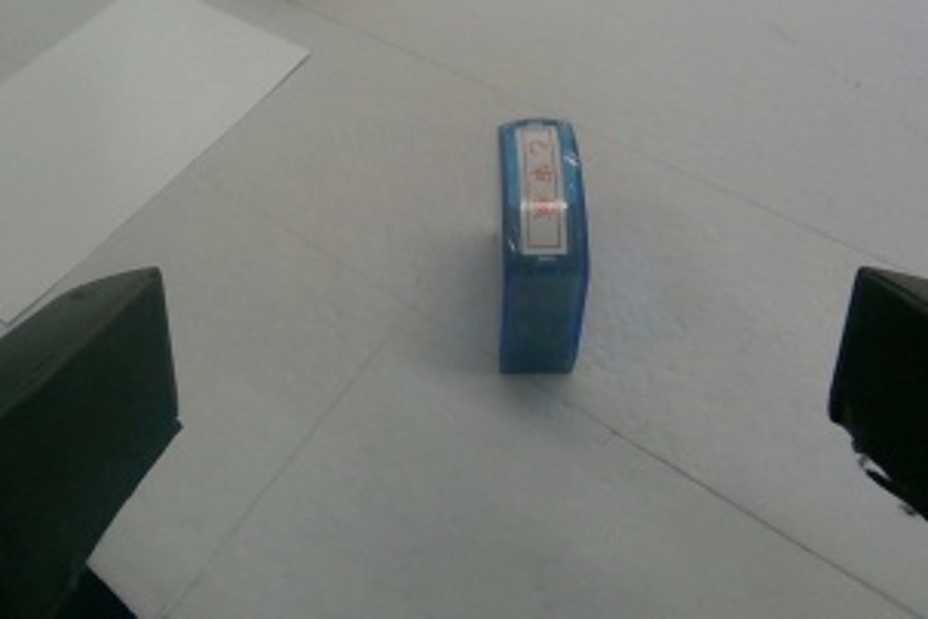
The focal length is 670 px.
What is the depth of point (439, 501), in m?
0.17
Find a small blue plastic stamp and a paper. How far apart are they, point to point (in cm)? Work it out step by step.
Small blue plastic stamp: pixel (543, 209), depth ~ 15.1 cm
Paper: pixel (29, 179), depth ~ 24.9 cm
Offset in the image plane ~ 17.9 cm
Depth offset = 24.9 - 15.1 = 9.8 cm
Total distance = sqrt(offset in the image plane**2 + depth offset**2) = sqrt(17.9**2 + 9.8**2) = 20.4 cm
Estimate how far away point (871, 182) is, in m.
0.22
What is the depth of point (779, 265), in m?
0.20
